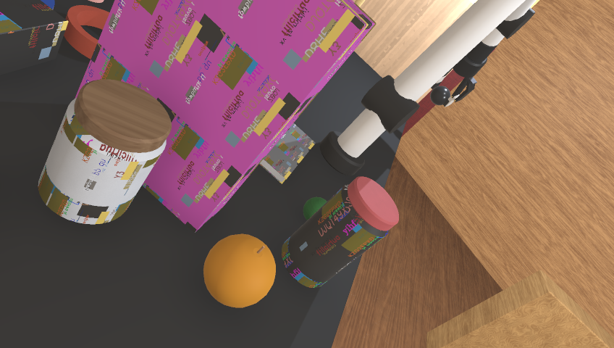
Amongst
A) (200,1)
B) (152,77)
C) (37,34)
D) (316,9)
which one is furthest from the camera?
(37,34)

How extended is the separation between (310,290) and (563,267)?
2.569 metres

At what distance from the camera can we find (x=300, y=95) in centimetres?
30.0

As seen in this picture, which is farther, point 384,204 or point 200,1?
point 384,204

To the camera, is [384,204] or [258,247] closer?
[258,247]

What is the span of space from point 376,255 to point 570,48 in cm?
181.6

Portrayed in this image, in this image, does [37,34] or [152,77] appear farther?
[37,34]

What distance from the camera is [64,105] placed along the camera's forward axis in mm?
400

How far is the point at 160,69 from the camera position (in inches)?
13.10

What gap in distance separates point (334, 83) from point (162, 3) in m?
0.789

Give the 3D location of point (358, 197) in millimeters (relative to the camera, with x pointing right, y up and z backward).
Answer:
(53, -24, -382)

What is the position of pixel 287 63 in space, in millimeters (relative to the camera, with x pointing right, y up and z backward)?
(-15, 88, -294)

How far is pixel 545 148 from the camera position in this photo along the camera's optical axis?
240.7cm

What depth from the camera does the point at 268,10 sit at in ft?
0.927

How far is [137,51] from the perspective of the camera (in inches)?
13.12

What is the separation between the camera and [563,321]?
1.319m

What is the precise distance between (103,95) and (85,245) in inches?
5.10

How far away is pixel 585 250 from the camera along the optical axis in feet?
7.555

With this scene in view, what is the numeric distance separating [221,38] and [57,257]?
0.720ft

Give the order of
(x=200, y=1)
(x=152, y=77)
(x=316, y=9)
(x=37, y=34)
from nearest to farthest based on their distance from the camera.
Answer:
(x=316, y=9), (x=200, y=1), (x=152, y=77), (x=37, y=34)

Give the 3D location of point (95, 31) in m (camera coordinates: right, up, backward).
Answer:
(-0.297, 0.200, -0.519)

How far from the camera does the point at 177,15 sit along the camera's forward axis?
308mm

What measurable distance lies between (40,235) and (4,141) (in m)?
0.103
